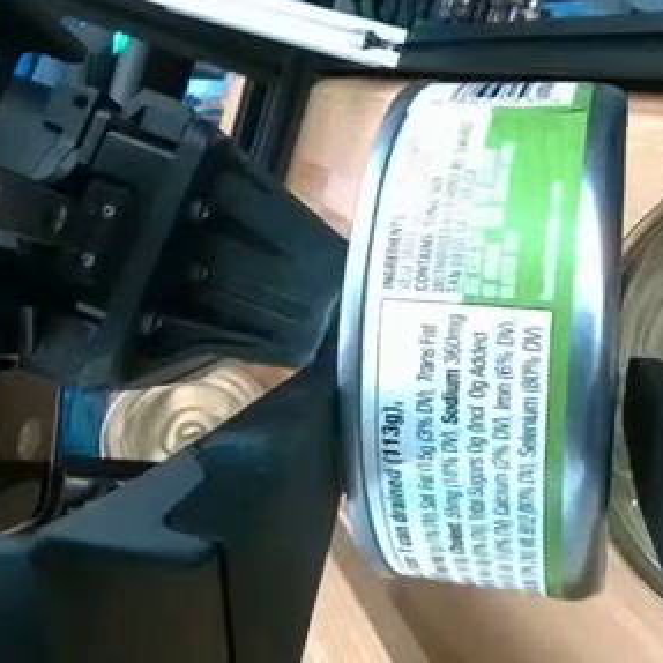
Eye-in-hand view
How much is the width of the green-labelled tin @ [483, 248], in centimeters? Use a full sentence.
Edge to edge, the green-labelled tin @ [483, 248] spans 3 cm.
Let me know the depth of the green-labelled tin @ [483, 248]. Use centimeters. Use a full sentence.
The distance from the camera to the green-labelled tin @ [483, 248] is 8 cm.
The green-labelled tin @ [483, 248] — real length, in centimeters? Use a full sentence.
The maximum extent of the green-labelled tin @ [483, 248] is roughly 6 cm.
